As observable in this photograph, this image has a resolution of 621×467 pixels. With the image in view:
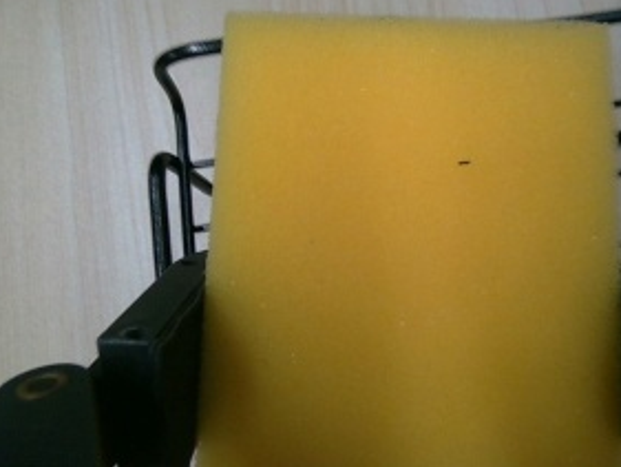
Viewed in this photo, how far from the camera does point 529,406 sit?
0.071 m

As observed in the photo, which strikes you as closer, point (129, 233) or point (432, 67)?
point (432, 67)

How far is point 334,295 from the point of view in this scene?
75 millimetres

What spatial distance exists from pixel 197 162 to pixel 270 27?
0.089m

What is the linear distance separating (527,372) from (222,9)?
0.157 m

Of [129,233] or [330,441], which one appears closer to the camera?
[330,441]

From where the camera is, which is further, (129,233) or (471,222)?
(129,233)

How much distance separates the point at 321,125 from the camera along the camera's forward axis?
0.079 meters

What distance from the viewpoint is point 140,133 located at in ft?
0.566

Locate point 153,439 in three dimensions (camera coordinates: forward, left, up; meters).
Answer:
(0.068, 0.022, -0.029)

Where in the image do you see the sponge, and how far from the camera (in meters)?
(412, 251), 0.075 meters

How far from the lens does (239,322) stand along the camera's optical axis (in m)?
0.077

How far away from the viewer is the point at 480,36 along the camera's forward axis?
78 mm

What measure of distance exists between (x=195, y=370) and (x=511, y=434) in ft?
0.164

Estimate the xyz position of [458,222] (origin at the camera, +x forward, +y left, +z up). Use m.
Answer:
(0.075, -0.024, 0.002)

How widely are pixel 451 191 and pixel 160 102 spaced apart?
0.128 m

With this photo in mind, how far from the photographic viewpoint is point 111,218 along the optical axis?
0.558 feet

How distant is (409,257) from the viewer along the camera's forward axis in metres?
0.075
